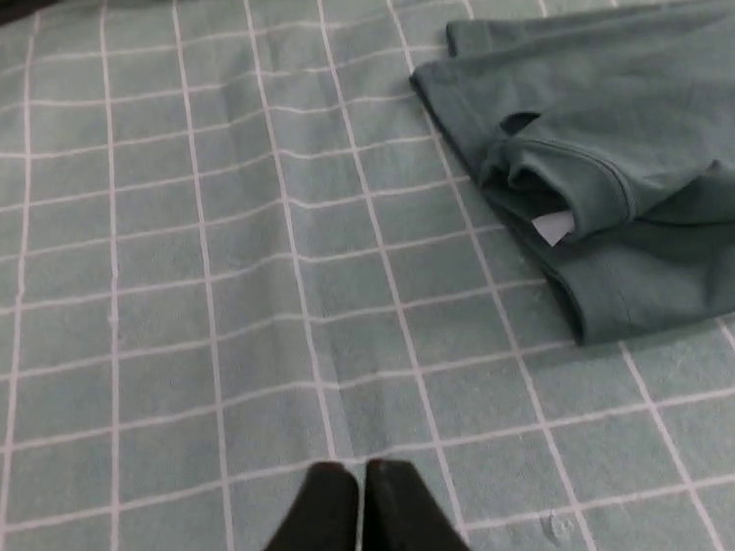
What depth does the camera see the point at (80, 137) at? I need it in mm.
523 mm

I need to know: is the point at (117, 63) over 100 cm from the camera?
no

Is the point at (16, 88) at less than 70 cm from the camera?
yes

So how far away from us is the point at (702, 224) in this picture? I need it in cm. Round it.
43 cm

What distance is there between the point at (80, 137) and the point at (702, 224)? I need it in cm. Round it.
35 cm

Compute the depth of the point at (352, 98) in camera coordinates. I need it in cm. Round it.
53 cm

